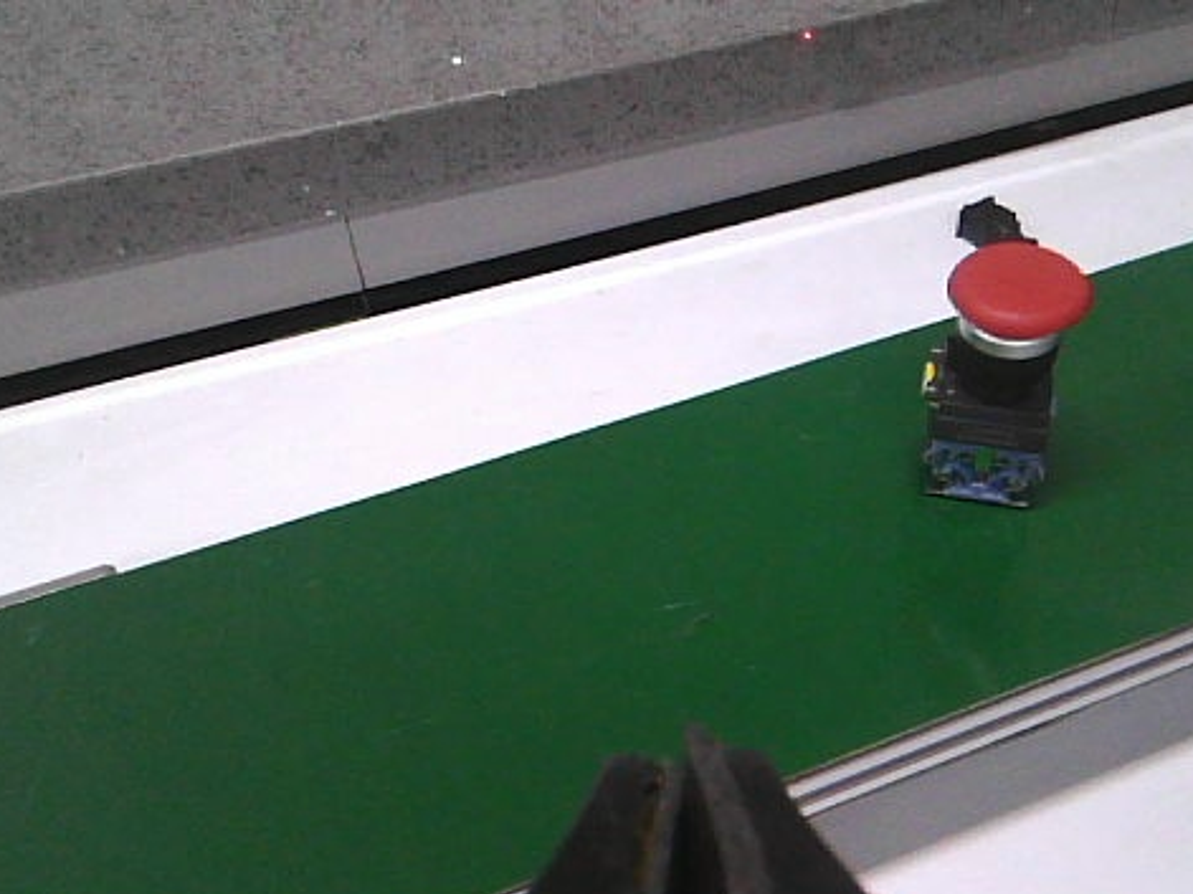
Wider than 0.02 metres? I mean the red button. Return JSON. -> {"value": true}
What's the camera's distance to the red button, in metres? Return JSON. -> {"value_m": 0.337}
